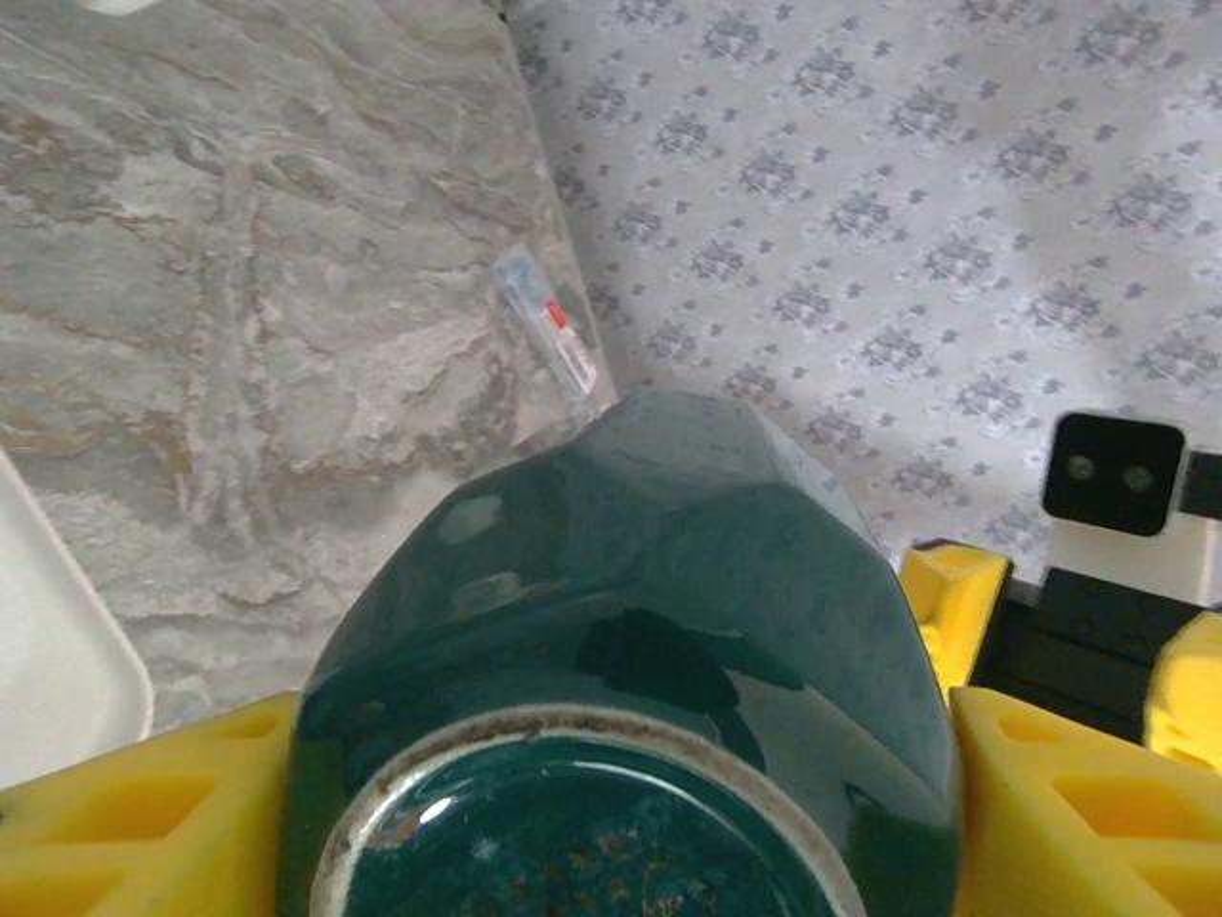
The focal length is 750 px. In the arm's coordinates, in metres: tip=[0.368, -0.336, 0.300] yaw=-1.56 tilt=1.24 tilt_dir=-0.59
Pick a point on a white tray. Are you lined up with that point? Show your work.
White tray: pixel (73, 679)
Going straight down, the gripper lands: left of the image
Error right in the image ≈ 0.046 m
Error up in the image ≈ 0.038 m
Image right, in the arm's axes = (cos(yaw), sin(yaw)) = (cos(-1.56), sin(-1.56)) = (0.011, -1.000)
Image up, in the arm's axes = (-sin(yaw), cos(yaw)) = (1.000, 0.011)
Move = error right * image right + error up * image up = 0.046 * (0.011, -1.000) + 0.038 * (1.000, 0.011) = (0.039, -0.046) m
New position = tip + move = (0.368, -0.336) + (0.039, -0.046) = (0.407, -0.382) m
Length of the move = sqrt(0.039^2 + (-0.046)^2) = 0.060 m
Lined up (within 0.02 m)? 0.060 >= 0.02, so no
